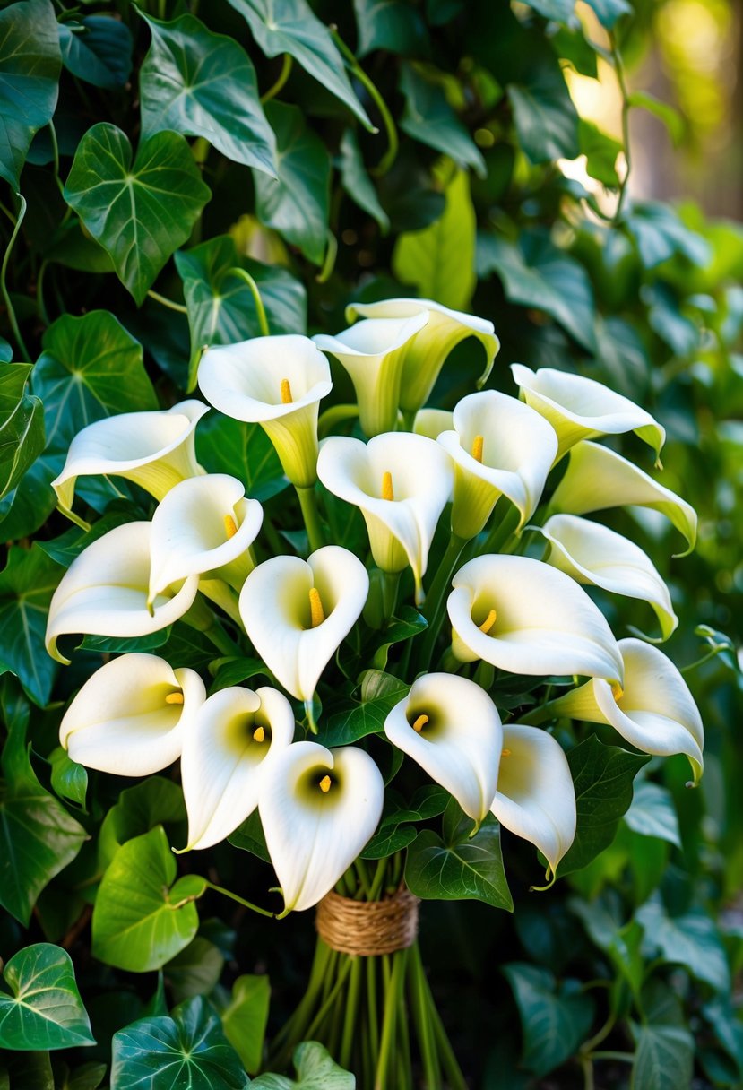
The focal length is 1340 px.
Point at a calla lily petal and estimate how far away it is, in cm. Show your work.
Location: (404, 486)
Edge pixels: (343, 436), (422, 597)
Size in pixels = √((422 − 343)² + (597 − 436)²) = 179 px
True size ≈ 10.4 cm
Depth = focal length × true size ÷ size in pixels = 1340 × 10.4 ÷ 179 = 77.9 cm
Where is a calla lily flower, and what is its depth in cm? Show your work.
Location: (530, 620)
Edge pixels: (453, 590), (621, 657)
Size in pixels = √((621 − 453)² + (657 − 590)²) = 181 px
True size ≈ 10.2 cm
Depth = focal length × true size ÷ size in pixels = 1340 × 10.2 ÷ 181 = 75.5 cm
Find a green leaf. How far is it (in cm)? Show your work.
Location: (136, 198)
Edge pixels: (115, 126), (142, 298)
Size in pixels = √((142 − 115)² + (298 − 126)²) = 174 px
True size ≈ 11.3 cm
Depth = focal length × true size ÷ size in pixels = 1340 × 11.3 ÷ 174 = 87.0 cm
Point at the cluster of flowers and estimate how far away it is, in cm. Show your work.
Location: (335, 589)
Edge pixels: (47, 644), (695, 529)
Size in pixels = √((695 − 47)² + (644 − 529)²) = 658 px
True size ≈ 38.6 cm
Depth = focal length × true size ÷ size in pixels = 1340 × 38.6 ÷ 658 = 78.6 cm
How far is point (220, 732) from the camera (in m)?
0.763
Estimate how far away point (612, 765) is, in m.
0.834
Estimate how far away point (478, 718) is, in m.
0.748
